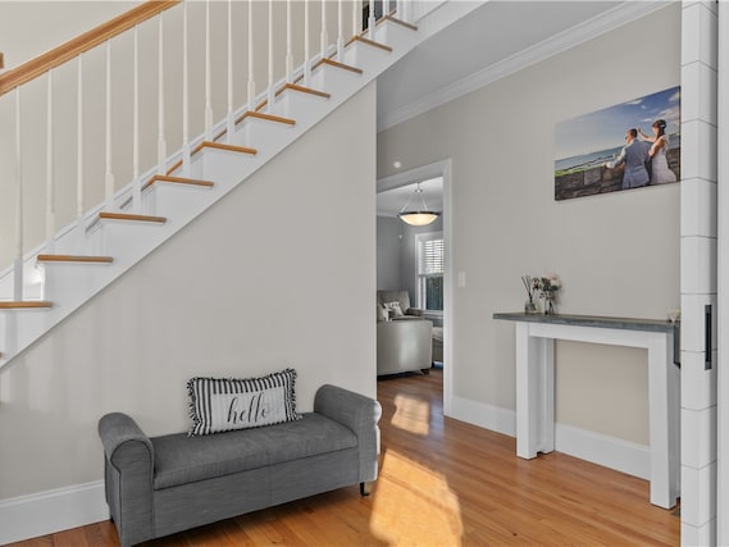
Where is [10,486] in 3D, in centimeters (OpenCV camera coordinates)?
(-154, 93, 223)

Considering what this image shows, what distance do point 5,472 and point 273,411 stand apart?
1.19 m

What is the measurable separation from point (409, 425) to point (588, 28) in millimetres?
3037

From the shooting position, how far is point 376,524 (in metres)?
2.37

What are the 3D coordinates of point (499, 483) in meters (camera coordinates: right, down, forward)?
(0.75, 1.17, 2.83)

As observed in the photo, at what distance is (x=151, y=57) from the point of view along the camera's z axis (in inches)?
143

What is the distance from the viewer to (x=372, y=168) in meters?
3.35

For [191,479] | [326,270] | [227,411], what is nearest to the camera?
[191,479]

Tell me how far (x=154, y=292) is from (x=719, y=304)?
2397mm

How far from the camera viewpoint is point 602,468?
3.07 m

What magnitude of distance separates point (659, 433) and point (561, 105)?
2118 mm

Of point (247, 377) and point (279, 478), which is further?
point (247, 377)

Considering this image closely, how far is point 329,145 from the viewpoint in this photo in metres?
3.19

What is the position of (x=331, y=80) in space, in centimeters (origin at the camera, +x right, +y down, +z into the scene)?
(-21, -120, 317)

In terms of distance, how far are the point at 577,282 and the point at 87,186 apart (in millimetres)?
3277

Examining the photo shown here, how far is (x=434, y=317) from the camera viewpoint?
30.2 feet

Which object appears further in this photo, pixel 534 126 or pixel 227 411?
pixel 534 126

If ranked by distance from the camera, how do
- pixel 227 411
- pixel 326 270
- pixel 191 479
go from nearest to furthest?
pixel 191 479 → pixel 227 411 → pixel 326 270

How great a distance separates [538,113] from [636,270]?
1.30 metres

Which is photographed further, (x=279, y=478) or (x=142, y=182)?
(x=142, y=182)

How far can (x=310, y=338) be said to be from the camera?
10.2 ft

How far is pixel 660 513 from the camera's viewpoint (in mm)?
2463

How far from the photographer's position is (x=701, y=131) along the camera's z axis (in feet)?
2.81
